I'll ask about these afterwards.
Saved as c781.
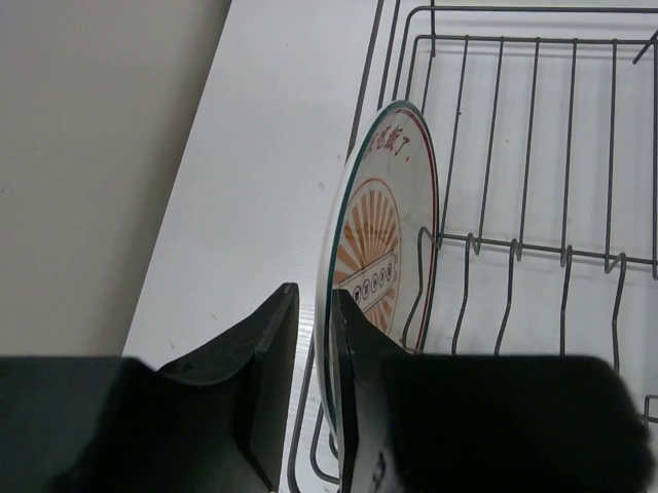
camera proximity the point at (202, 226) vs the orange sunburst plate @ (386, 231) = orange sunburst plate @ (386, 231)
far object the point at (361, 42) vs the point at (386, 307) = point at (361, 42)
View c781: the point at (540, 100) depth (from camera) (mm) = 358
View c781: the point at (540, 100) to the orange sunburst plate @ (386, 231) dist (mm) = 234
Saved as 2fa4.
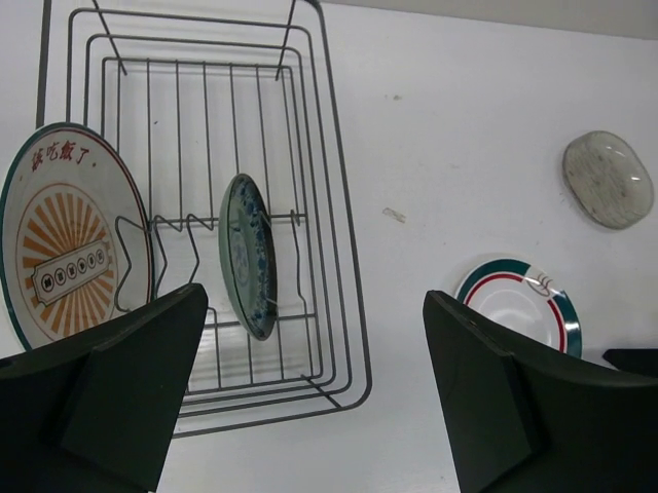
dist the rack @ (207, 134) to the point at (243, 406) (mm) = 298
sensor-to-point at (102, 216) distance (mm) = 346
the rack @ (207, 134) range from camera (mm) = 462
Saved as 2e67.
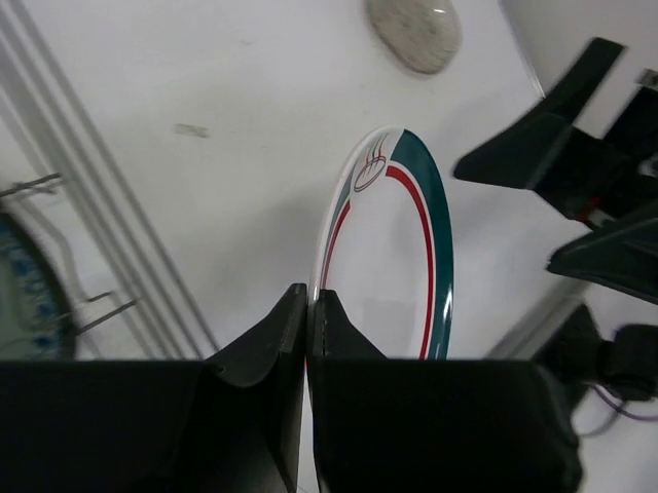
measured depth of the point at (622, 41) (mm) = 600
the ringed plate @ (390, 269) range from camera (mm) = 214
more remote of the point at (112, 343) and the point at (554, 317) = point at (554, 317)
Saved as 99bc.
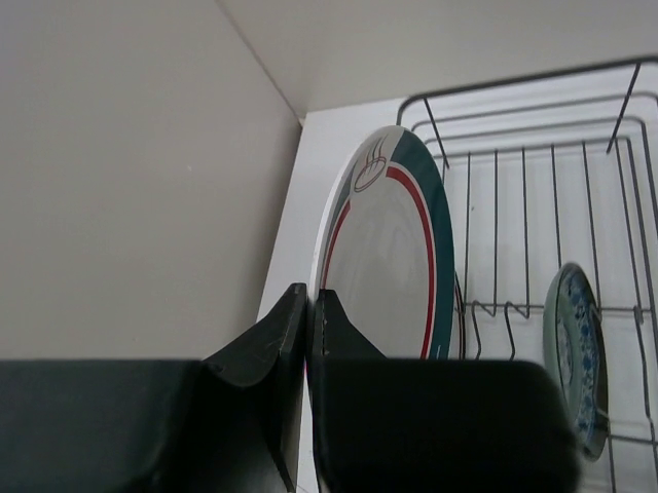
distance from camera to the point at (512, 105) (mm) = 516
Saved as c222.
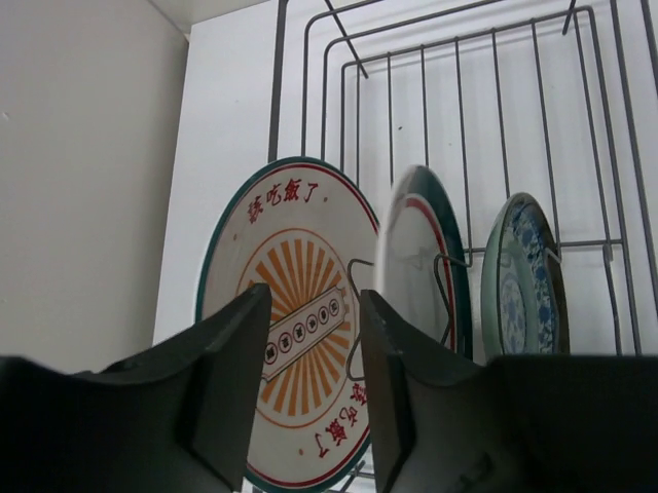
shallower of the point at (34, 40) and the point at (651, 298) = point at (651, 298)
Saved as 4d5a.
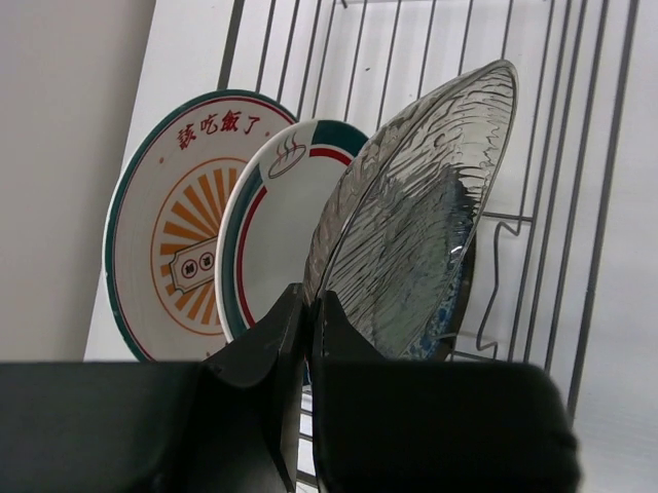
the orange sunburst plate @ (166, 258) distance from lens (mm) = 242
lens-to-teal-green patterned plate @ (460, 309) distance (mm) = 322
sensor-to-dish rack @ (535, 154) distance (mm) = 322
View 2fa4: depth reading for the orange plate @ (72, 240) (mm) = 302
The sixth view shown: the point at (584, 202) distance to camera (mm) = 308
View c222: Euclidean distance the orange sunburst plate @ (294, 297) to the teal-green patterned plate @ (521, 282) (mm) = 147
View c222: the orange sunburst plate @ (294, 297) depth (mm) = 254
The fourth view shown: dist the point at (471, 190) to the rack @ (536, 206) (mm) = 76
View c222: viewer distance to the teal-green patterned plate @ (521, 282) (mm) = 261
